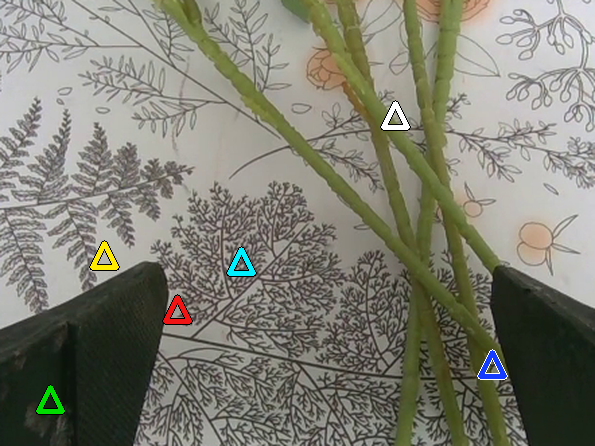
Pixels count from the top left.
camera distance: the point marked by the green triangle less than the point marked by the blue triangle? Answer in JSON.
{"answer": true}

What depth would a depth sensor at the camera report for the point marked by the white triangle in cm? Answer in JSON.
{"answer_cm": 18.6}

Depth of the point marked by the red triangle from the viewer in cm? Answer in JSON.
{"answer_cm": 17.5}

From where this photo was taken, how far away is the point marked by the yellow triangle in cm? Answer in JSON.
{"answer_cm": 18.1}

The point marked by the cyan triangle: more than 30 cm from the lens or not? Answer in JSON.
{"answer": false}

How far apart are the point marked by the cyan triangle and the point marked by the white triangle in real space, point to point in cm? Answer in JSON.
{"answer_cm": 7.5}

